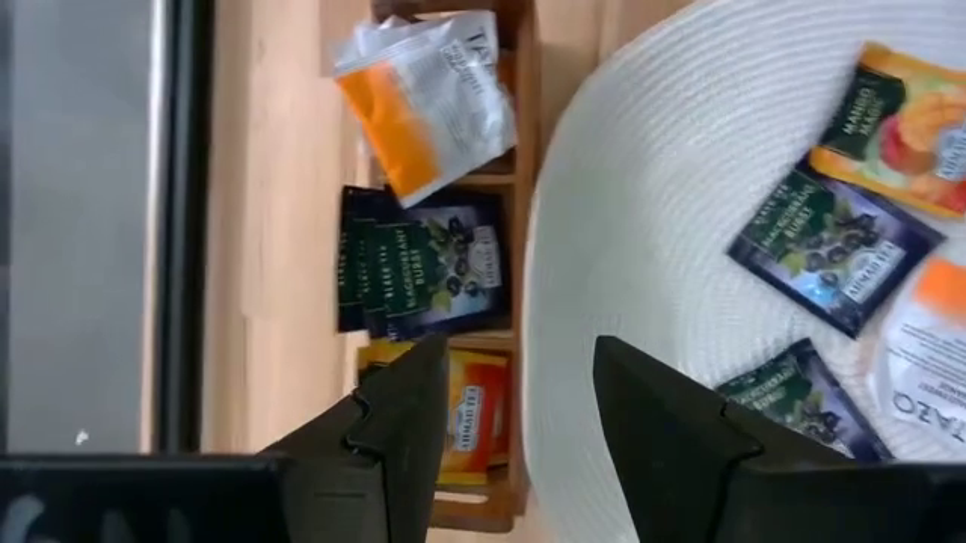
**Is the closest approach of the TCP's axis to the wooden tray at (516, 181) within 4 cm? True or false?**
True.

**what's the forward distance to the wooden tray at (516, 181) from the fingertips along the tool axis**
~5.2 in.

